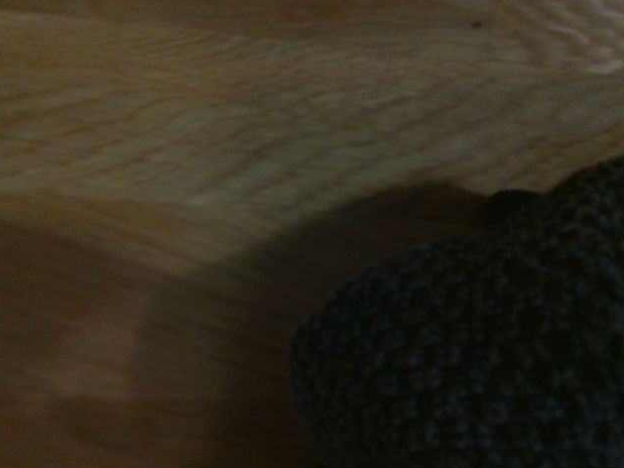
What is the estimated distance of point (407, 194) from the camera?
6.92 inches

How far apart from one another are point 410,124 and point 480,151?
0.074ft

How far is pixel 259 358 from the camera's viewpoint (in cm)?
16.3

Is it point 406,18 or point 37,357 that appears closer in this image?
point 37,357

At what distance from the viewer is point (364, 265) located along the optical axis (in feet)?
0.561

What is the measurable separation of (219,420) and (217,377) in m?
0.011

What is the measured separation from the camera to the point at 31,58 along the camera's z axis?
17.0 cm

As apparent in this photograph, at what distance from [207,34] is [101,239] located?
0.067 m

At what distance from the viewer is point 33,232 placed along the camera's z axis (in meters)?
0.162

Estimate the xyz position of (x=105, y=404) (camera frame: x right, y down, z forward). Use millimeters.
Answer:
(-53, 44, 156)

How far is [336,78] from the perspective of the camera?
180 mm

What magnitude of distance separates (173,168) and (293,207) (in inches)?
1.40

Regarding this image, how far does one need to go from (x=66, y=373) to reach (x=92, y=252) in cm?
3.2

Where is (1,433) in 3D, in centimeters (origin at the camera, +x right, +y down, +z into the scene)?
(-7.8, 5.0, 15.2)

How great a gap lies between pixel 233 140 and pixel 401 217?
53mm

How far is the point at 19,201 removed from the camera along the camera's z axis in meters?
0.163

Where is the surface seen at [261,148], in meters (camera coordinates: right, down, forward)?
(-0.015, -0.025, 0.173)

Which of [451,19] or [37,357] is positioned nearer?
[37,357]

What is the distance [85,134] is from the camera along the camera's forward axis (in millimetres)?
168

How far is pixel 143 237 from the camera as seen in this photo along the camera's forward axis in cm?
16.5
